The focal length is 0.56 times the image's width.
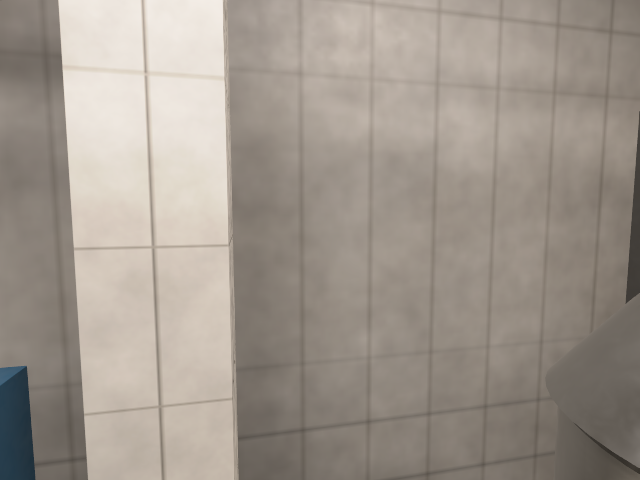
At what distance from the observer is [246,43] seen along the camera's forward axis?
141.1cm

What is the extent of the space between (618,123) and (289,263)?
5.757 ft

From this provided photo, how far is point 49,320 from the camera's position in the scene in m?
1.35

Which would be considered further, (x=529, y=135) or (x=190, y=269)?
(x=529, y=135)

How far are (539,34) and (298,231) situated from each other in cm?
142.5

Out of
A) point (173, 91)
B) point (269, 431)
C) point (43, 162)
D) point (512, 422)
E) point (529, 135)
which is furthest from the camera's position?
point (512, 422)

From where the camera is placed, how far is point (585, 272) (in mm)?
1835

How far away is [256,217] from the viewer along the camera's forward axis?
147.6 centimetres

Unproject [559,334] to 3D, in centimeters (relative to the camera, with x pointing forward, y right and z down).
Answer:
(183.5, 120.3, 47.5)

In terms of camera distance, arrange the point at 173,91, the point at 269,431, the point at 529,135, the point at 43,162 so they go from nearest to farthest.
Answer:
1. the point at 173,91
2. the point at 43,162
3. the point at 269,431
4. the point at 529,135

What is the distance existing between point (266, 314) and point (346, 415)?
0.59 metres

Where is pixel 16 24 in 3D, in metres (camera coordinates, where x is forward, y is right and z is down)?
(1.252, -1.040, -0.739)

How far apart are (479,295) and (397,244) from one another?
0.49 meters

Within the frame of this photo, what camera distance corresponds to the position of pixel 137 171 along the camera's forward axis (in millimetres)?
639

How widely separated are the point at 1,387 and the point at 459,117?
173.6 cm

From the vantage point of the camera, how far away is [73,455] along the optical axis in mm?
1409

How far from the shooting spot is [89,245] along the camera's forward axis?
0.63 metres

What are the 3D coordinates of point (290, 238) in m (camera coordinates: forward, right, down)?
(1.512, -0.122, -0.006)

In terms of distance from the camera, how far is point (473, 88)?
5.326 ft

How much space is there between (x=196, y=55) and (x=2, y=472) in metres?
0.83

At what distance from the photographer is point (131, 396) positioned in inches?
26.34

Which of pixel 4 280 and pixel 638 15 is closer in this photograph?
pixel 4 280

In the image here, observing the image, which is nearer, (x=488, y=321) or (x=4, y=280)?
(x=4, y=280)
